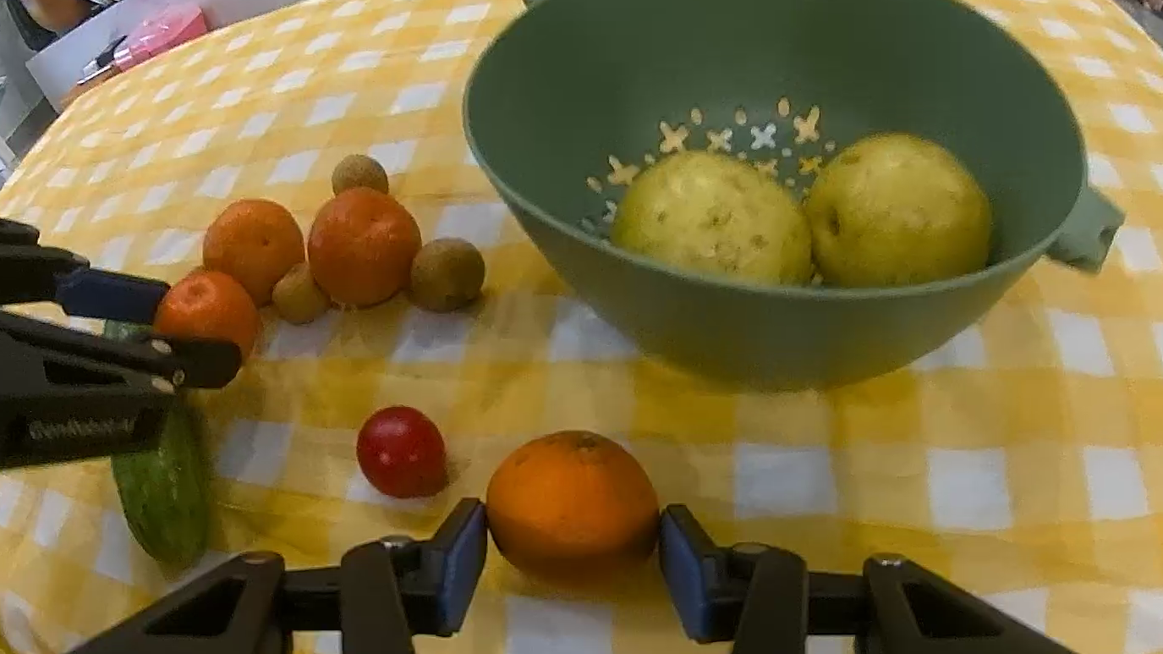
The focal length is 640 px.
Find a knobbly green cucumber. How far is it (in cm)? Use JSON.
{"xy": [167, 488], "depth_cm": 18.6}
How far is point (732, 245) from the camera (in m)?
0.165
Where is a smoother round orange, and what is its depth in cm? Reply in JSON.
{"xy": [574, 501], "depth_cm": 13.6}
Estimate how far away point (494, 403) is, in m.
0.215
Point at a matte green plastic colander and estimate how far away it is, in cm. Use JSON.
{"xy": [771, 52], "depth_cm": 24.9}
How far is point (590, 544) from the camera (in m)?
0.135
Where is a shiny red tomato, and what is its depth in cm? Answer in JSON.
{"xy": [401, 452], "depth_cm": 18.8}
